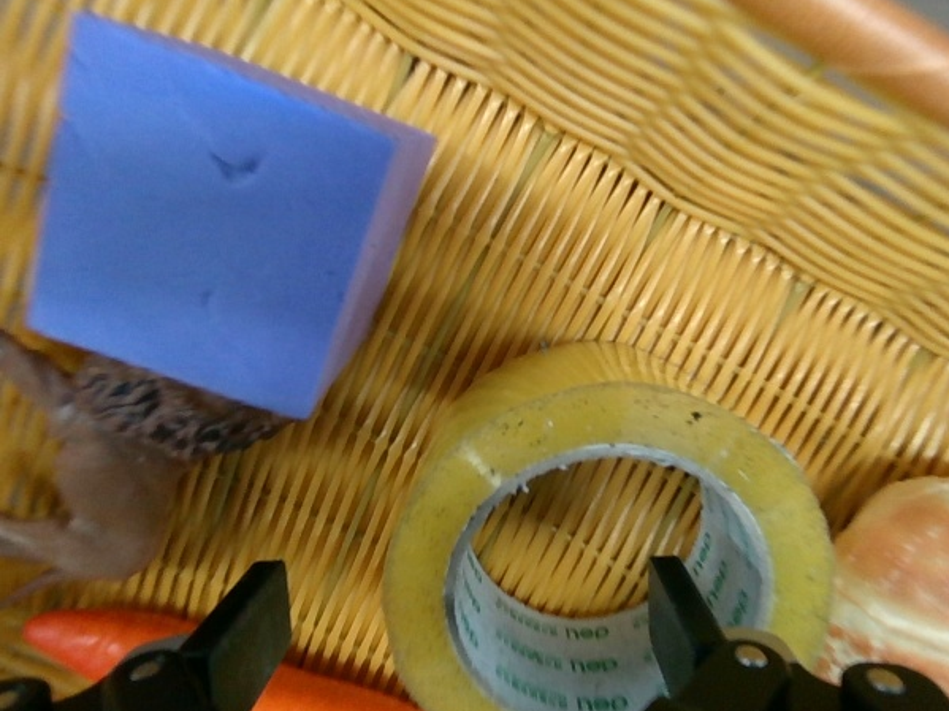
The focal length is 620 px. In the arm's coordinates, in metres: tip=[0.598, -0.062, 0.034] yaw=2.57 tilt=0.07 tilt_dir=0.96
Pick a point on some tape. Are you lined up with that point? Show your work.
Tape: pixel (480, 657)
Going straight down, the gripper lands at: (470, 567)
Offset right in the picture ≈ 0.003 m
Offset up in the picture ≈ -0.027 m
Picture right, in the arm's axes = (cos(yaw), sin(yaw)) = (cos(2.57), sin(2.57)) = (-0.841, 0.541)
Picture up, in the arm's axes = (-sin(yaw), cos(yaw)) = (-0.541, -0.841)
Move = offset right × picture right + offset up × picture up = 0.003 × (-0.841, 0.541) + (-0.027) × (-0.541, -0.841) = (0.012, 0.024) m
Target = tip + move = (0.598, -0.062) + (0.012, 0.024) = (0.610, -0.038) m
Length of the move = √(0.012² + 0.024²) = 0.027 m
Lined up (within 0.02 m)? 0.027 ≥ 0.02, so no
